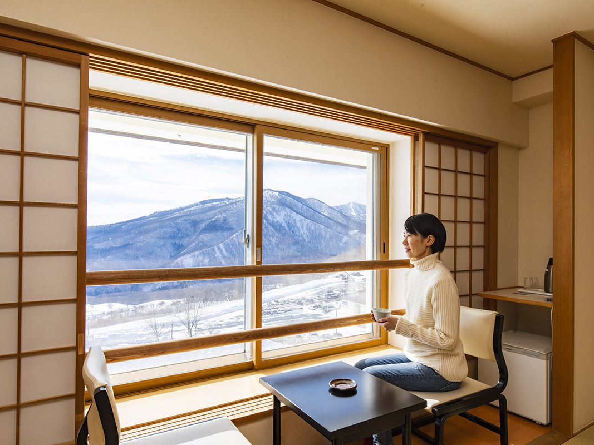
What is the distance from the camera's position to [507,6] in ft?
6.97

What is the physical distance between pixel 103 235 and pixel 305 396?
1.43m

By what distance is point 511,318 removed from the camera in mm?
3194

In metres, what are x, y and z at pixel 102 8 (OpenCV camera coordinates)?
(-0.79, -0.88, 1.54)

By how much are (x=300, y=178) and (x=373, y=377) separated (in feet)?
5.12

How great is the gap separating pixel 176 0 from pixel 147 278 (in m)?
1.30

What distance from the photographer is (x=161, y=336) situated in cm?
227

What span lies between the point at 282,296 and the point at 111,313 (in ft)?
3.61

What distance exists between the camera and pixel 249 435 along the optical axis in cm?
194

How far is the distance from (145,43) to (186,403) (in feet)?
5.95

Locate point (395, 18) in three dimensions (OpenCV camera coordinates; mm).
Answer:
(615, -1273, 2269)

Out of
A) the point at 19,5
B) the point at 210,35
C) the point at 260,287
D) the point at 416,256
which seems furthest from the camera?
the point at 260,287

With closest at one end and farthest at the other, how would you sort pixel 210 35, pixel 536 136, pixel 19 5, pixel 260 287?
pixel 19 5 < pixel 210 35 < pixel 260 287 < pixel 536 136

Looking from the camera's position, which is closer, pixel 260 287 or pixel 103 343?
pixel 103 343

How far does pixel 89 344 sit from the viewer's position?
6.74ft

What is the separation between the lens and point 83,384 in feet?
5.20

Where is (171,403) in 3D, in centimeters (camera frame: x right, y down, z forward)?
(-68, 99, 204)

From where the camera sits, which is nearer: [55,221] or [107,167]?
[55,221]

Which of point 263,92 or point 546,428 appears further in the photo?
point 546,428

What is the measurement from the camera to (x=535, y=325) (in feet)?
10.2

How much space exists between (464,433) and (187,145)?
2.56 m

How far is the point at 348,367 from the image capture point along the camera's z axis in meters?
1.91

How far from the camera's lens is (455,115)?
9.05 ft
